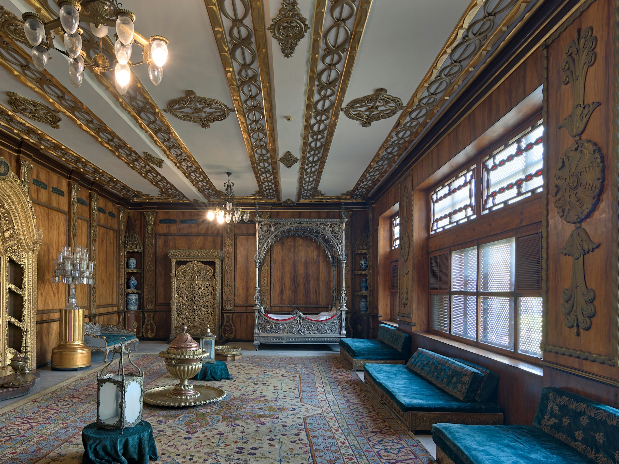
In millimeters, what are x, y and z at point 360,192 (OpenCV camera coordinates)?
(1087, -868, 10205)

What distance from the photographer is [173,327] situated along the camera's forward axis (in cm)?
1046

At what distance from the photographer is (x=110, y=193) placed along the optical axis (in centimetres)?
956

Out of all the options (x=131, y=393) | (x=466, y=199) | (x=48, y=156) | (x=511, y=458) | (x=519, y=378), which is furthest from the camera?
(x=48, y=156)

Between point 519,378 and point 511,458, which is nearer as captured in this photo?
point 511,458

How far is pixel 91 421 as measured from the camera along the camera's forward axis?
4.09m

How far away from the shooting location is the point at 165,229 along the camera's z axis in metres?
10.9

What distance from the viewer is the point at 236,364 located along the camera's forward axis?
24.6 feet

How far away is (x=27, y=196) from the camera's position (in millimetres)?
5977

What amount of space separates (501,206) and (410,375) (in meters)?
2.21

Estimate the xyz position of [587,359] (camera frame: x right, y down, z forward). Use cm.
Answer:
(173, 81, 303)

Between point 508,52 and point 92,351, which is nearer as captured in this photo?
point 508,52

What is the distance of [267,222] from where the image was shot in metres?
10.5

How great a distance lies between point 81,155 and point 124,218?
149 inches

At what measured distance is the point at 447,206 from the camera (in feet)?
21.4

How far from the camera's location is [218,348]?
7.91 meters

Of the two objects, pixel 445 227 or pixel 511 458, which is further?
pixel 445 227

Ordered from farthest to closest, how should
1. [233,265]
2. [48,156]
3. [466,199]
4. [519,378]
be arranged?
[233,265] → [48,156] → [466,199] → [519,378]

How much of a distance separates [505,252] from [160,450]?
150 inches

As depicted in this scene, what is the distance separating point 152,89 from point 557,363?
173 inches

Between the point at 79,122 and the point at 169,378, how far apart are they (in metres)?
3.75

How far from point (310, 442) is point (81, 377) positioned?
410 cm

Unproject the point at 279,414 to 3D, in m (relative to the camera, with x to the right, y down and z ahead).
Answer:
(-0.33, 1.94, 4.64)
